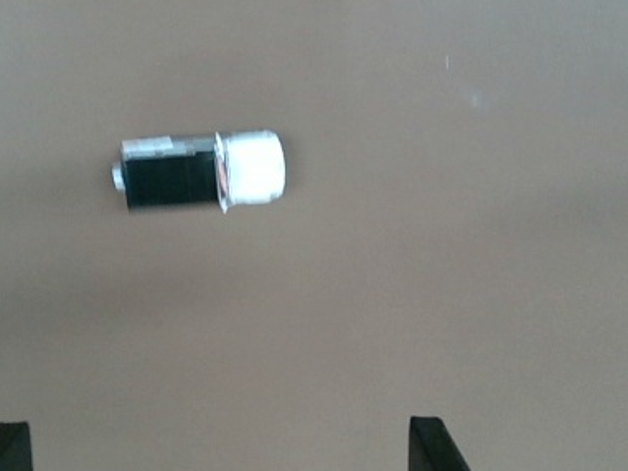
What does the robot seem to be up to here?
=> It may be getting ready to pick up the lone object on the surface, though it isn't holding anything yet.
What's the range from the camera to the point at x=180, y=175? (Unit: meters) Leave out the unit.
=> 0.480
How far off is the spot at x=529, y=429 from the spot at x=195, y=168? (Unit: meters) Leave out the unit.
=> 0.392
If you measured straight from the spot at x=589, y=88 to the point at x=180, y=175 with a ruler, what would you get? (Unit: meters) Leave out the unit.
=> 0.336
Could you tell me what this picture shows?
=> A small cylindrical object with a black body and a white end lies on its side on a plain brownish-grey surface, with two dark gripper fingertips at the bottom edge.
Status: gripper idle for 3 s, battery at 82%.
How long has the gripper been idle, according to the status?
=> The gripper has been idle for 3 s.
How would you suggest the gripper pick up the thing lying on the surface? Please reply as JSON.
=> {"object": "black cylinder with a white end", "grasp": "close the fingers across the sides of the black body", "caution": "use gentle force and avoid catching the thin rim by the white end"}
